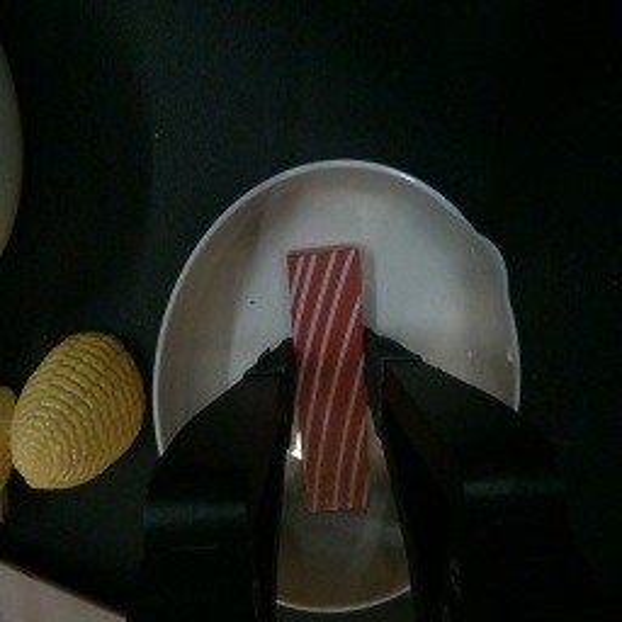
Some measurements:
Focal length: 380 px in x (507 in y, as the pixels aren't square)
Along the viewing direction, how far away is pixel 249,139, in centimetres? 11.1 cm
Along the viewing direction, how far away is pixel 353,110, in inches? 4.3 in
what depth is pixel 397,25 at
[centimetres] 10.6 cm
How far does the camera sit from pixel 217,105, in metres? 0.109 m
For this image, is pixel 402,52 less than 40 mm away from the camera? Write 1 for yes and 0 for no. 0
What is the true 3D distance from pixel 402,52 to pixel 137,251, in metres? 0.090 m
